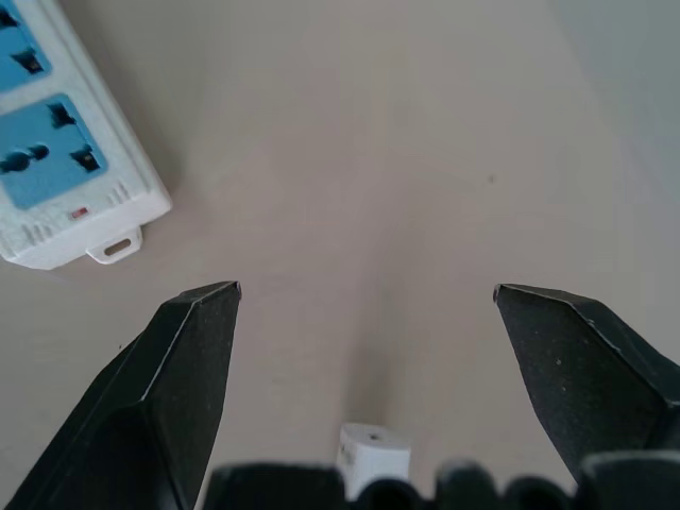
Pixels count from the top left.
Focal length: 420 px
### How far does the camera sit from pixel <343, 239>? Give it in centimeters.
Its depth is about 20.5 cm.

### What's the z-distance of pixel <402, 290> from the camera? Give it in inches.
Looks like 8.1 in.

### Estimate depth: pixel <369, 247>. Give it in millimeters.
It's about 207 mm away.

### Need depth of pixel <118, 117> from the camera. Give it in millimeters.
I'd say 157 mm.

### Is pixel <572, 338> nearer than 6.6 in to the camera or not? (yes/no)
yes

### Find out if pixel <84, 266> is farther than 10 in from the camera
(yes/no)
no

